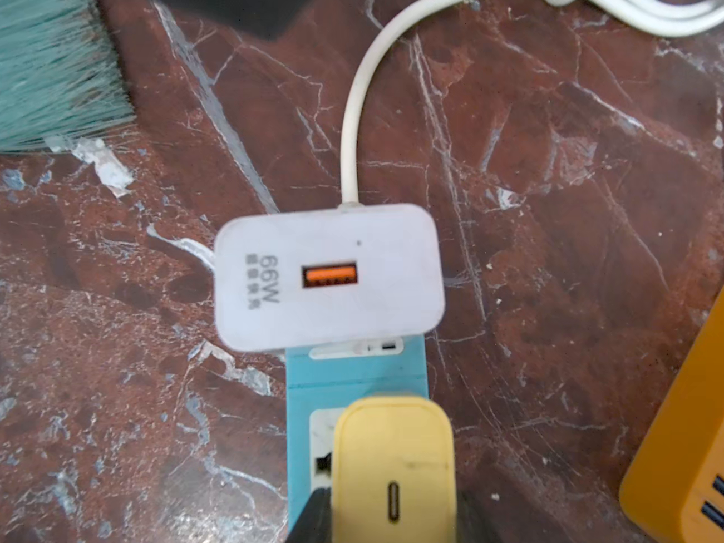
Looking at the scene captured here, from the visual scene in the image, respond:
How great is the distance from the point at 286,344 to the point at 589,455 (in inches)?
5.71

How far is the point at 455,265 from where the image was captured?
169 millimetres

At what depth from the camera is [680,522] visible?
0.118 metres

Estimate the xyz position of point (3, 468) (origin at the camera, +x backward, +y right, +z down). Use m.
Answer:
(-0.151, -0.136, 0.070)

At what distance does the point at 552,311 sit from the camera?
0.540ft

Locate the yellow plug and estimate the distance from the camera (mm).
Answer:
(392, 462), 82 mm

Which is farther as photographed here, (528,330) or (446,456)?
(528,330)

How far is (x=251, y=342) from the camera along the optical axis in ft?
0.274

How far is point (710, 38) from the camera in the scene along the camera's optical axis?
199 mm

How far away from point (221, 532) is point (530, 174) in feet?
0.646

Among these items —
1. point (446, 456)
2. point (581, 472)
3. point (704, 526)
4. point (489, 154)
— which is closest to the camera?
point (446, 456)

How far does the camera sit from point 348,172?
17.3cm

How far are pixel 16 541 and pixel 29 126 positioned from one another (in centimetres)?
15.3

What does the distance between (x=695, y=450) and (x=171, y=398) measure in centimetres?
20.3

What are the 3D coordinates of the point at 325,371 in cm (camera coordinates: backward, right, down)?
(-12.1, -1.1, 3.0)

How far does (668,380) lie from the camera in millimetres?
158

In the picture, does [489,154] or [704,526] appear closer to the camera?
[704,526]

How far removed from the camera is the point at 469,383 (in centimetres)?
15.8

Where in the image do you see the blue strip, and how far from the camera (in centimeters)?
(356, 378), 12.0 centimeters
